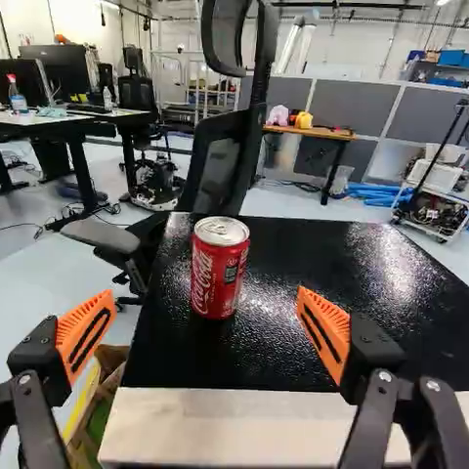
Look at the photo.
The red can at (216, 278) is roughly 0.053 m across.
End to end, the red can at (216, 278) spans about 0.116 m.
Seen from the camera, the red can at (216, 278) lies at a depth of 0.232 m.
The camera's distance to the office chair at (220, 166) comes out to 0.622 m.
